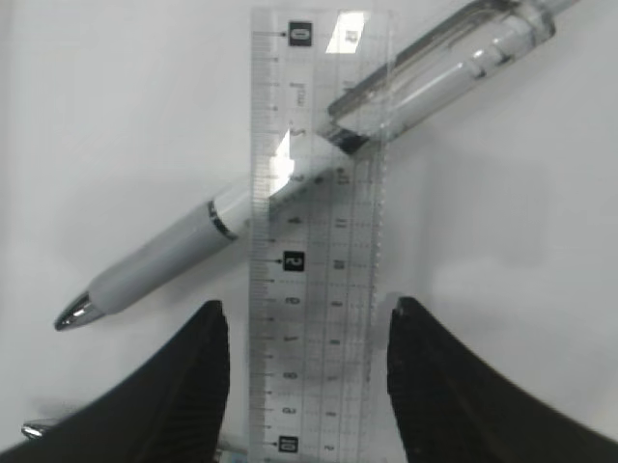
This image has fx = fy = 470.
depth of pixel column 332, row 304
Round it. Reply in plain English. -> Maybe 11 cm.
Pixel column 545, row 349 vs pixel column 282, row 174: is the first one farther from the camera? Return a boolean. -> True
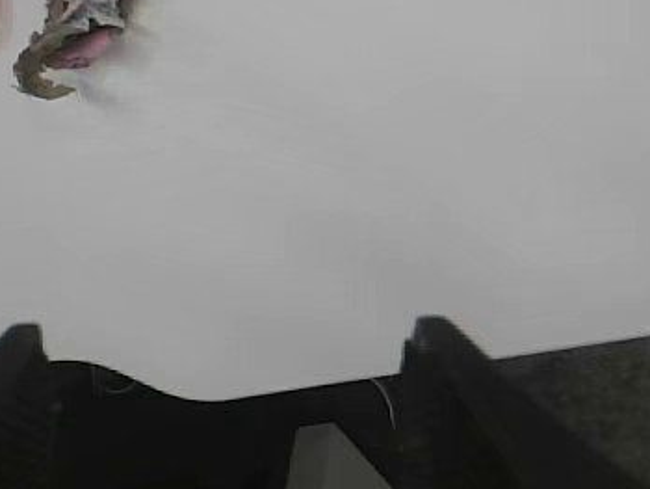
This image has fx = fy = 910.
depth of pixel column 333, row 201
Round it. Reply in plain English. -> Maybe 33 cm.
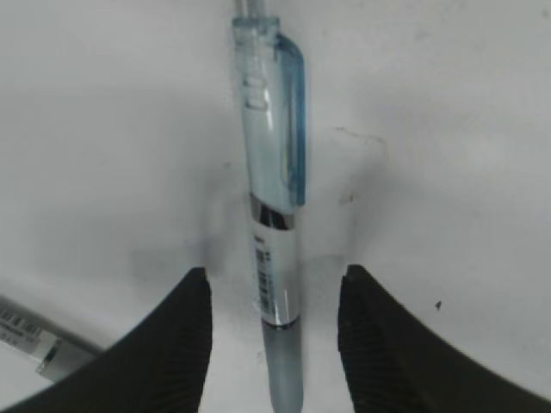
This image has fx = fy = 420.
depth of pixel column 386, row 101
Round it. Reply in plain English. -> Maybe 11 cm.
